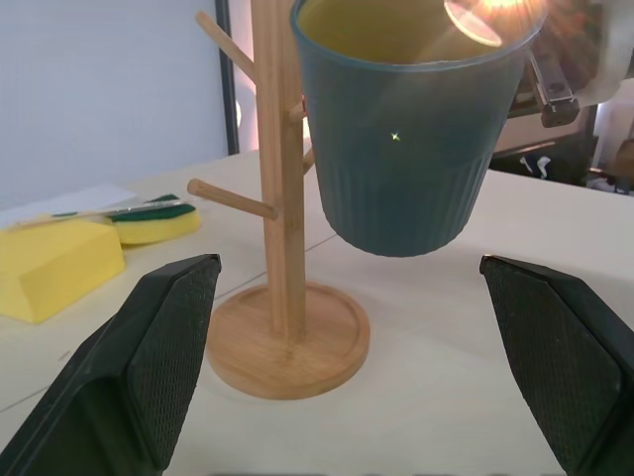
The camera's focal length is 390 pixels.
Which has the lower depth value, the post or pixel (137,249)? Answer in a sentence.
In the depth comparison of the post and pixel (137,249), the closer one is the post.
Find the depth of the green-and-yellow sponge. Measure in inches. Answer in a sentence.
The distance between the lens and the green-and-yellow sponge is 17.6 in.
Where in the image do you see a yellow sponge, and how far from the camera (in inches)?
(50,260), 12.9 in
